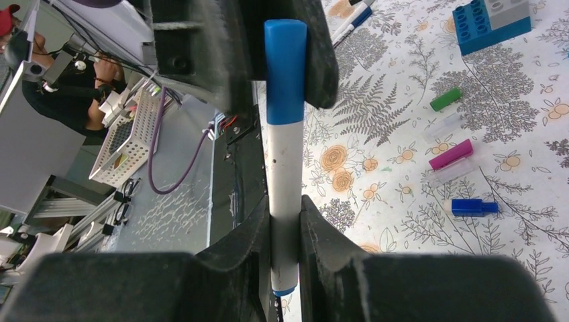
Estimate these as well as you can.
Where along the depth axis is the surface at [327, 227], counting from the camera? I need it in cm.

9.7 centimeters

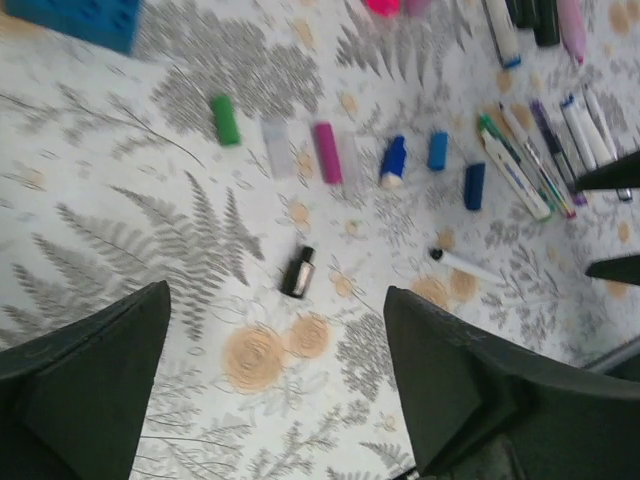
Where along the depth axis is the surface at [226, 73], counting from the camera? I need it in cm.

27.1 centimeters

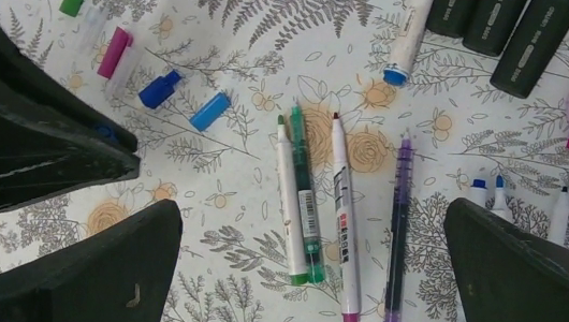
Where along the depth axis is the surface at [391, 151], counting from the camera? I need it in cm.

29.4 centimeters

